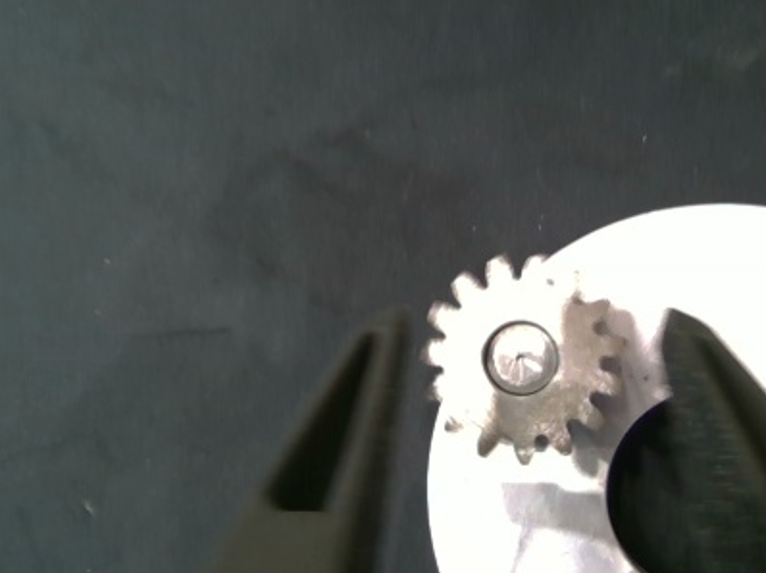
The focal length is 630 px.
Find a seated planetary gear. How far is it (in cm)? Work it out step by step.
Pixel: (524, 360)
Opposite edges: (452, 305), (599, 423)
Size in pixels = sqrt((599 - 452)^2 + (423 - 305)^2) = 189 px
True size ≈ 3.6 cm
Depth = focal length * true size / size in pixels = 630 * 3.6 / 189 = 12.0 cm
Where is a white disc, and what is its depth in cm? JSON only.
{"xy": [749, 289], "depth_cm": 14.3}
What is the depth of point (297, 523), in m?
0.076
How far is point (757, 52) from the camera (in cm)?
15.2
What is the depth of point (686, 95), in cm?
15.3
